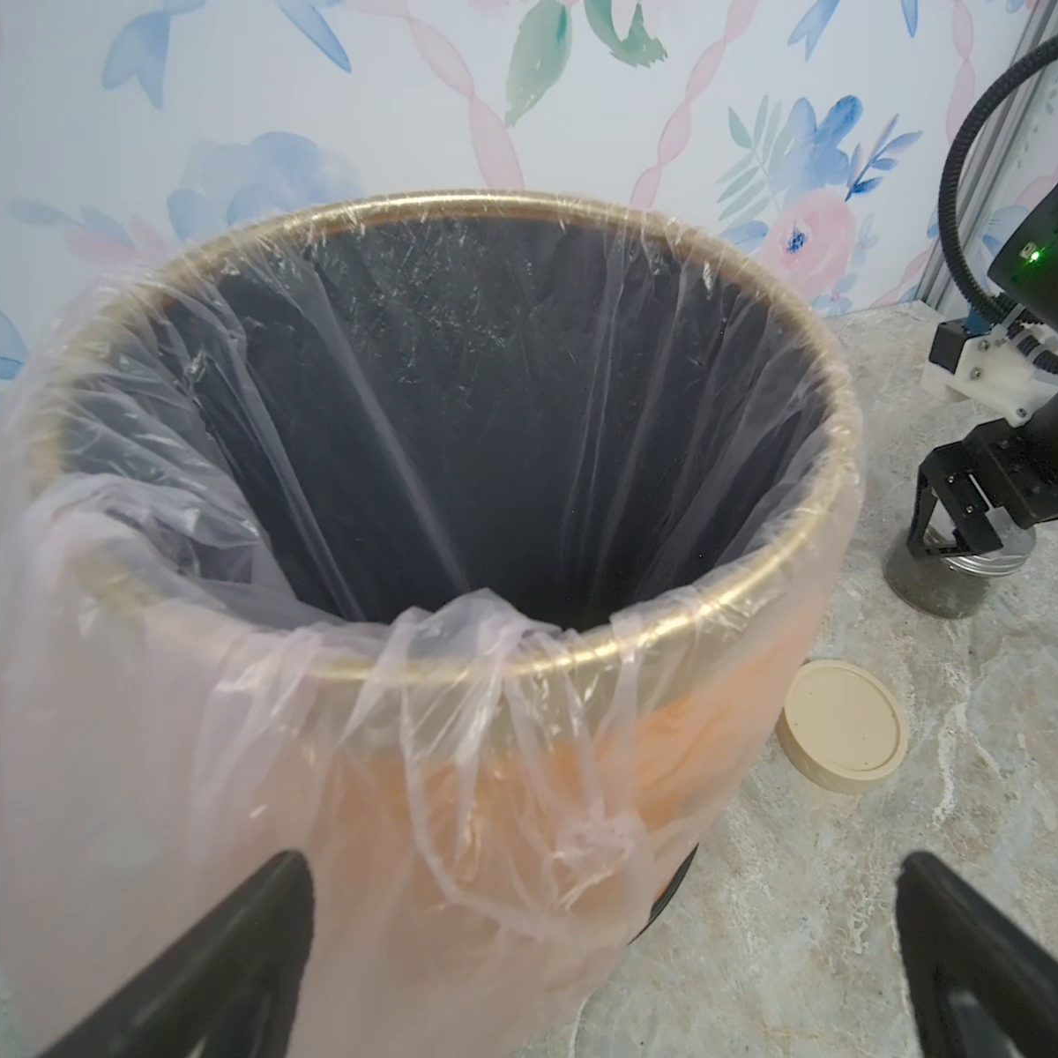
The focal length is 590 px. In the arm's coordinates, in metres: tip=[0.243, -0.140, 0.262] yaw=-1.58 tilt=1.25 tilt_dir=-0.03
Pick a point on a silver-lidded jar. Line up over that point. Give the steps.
Silver-lidded jar: at (938, 585)
Going straight down, the gripper lands at: (605, 933)
Error right in the picture ≈ 0.253 m
Error up in the picture ≈ 0.251 m
Picture right, in the arm's axes = (cos(yaw), sin(yaw)) = (cos(-1.58), sin(-1.58)) = (-0.009, -1.000)
Picture up, in the arm's axes = (-sin(yaw), cos(yaw)) = (1.000, -0.009)
Move = error right × picture right + error up × picture up = 0.253 × (-0.009, -1.000) + 0.251 × (1.000, -0.009) = (0.249, -0.255) m
Target = tip + move = (0.243, -0.140) + (0.249, -0.255) = (0.492, -0.395) m
Distance to move = √(0.249² + (-0.255)²) = 0.356 m
Lined up before moving (within 0.02 m)? 0.356 ≥ 0.02, so no
